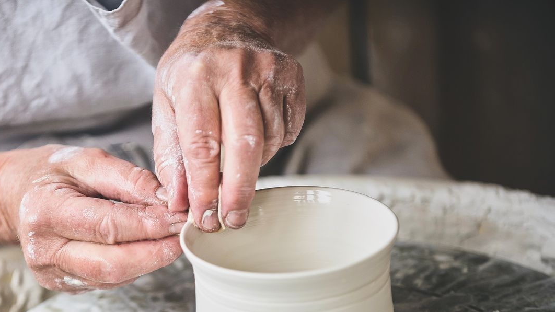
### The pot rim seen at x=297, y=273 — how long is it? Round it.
0.12m

